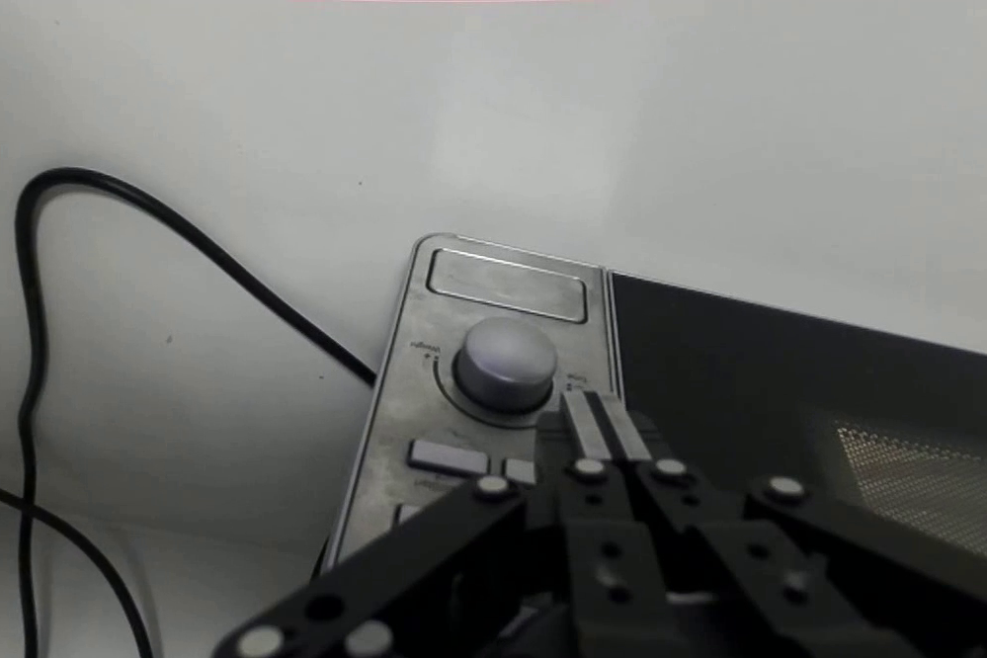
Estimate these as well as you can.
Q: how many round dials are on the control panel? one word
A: One
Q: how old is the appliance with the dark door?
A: Can't tell its age from the photo.
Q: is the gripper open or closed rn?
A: Closed, fingertips together
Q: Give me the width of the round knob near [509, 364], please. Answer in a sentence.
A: The round knob near [509, 364] measures 0.031 m across.
